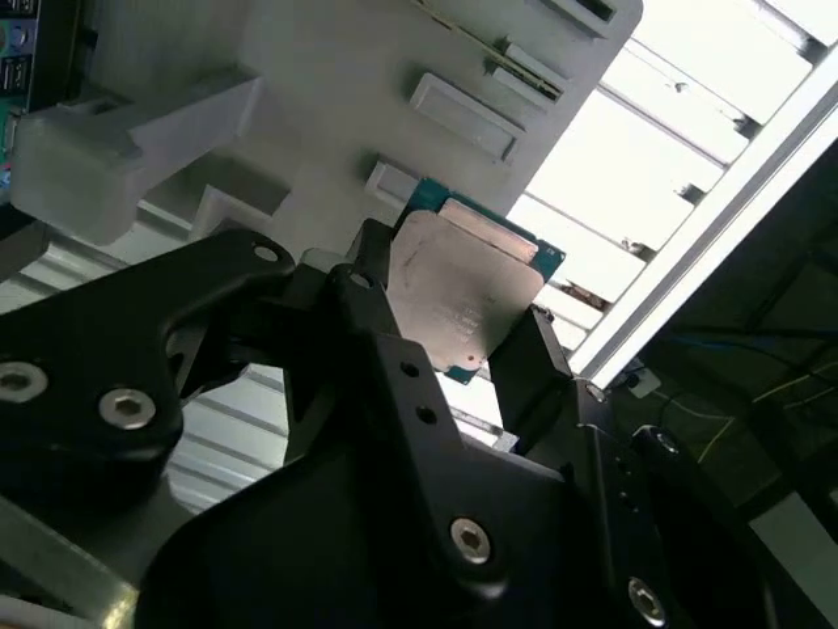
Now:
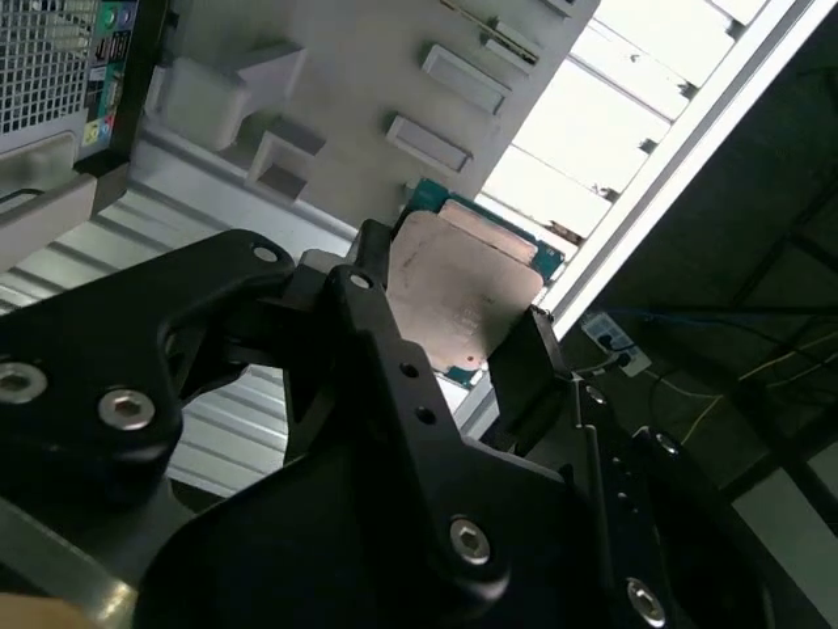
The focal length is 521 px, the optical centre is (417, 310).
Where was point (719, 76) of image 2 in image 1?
[790, 111]
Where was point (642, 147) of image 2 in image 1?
[684, 195]
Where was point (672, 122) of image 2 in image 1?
[726, 167]
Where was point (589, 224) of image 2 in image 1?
[618, 287]
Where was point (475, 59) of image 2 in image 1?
[479, 92]
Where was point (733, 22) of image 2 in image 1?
[811, 42]
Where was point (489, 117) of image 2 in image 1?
[496, 162]
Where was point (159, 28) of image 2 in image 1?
[69, 51]
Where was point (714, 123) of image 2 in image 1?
[779, 169]
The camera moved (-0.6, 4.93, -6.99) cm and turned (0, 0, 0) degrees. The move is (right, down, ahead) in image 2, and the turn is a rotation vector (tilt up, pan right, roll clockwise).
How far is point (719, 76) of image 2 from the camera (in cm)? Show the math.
Match in image 1: (790, 111)
Lens distortion: small
With the camera's turn undone = (790, 111) rotated by (0, 0, 0) degrees = (790, 111)
Shift in x = 790 - 719 = 71 px
Pixels from centre = 790 - 417 = 373 px
Depth = (focal length * move right - pixels from centre * move ahead) / shift = (521 * (-0.6) - 373 * (-6.99)) / 71 = (-312.6 - (-2607.27)) / 71 = 2294.67 / 71 = 32.3 cm
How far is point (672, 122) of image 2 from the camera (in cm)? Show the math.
Match in image 1: (726, 167)
Lens distortion: small
With the camera's turn undone = (726, 167) rotated by (0, 0, 0) degrees = (726, 167)
Shift in x = 726 - 672 = 54 px
Pixels from centre = 726 - 417 = 309 px
Depth = (focal length * move right - pixels from centre * move ahead) / shift = (521 * (-0.6) - 309 * (-6.99)) / 54 = (-312.6 - (-2159.91)) / 54 = 1847.31 / 54 = 34.2 cm
